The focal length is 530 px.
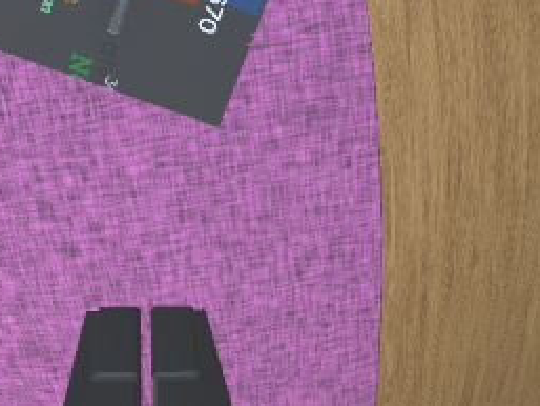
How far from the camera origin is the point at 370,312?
1.438 ft

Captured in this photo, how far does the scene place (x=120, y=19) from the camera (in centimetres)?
29.3

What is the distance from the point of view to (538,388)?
1903mm

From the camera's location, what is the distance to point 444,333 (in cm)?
163.9

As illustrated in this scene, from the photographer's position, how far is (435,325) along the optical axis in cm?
161.5

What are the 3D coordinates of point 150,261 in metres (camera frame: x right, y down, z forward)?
(-0.085, 0.043, 0.378)

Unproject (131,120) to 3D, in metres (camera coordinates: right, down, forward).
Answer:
(-0.090, -0.053, 0.337)

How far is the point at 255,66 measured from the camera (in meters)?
0.341

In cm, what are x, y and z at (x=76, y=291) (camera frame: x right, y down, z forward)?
(-14.0, 6.9, 37.5)

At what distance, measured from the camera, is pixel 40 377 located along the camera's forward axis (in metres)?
0.400

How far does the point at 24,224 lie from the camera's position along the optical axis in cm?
34.7

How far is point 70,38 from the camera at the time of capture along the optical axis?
0.298m
